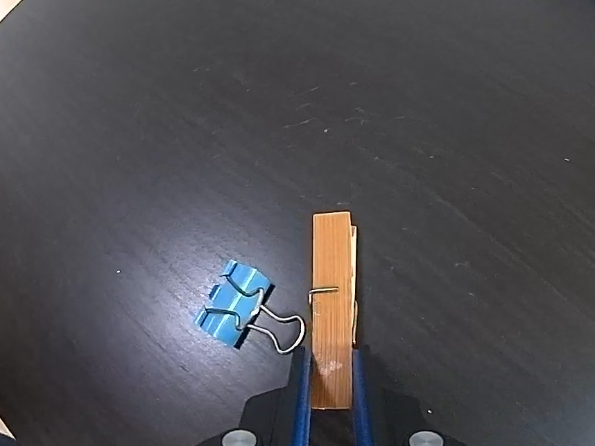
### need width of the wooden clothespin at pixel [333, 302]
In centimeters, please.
1.4 centimeters

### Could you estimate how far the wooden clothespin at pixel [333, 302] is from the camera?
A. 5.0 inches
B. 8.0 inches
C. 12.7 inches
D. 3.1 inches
A

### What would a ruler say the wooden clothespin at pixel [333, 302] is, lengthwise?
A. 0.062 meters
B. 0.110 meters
A

